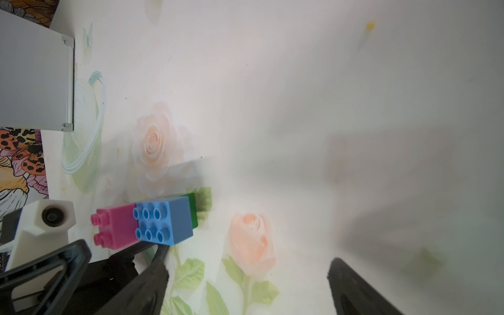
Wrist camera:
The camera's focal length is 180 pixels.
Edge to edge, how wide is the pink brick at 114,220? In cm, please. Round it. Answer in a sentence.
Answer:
A grasp on the pink brick at 114,220 requires a jaw opening of about 3 centimeters.
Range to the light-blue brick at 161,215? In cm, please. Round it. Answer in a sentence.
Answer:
Along the camera's viewing axis, the light-blue brick at 161,215 is 14 centimeters out.
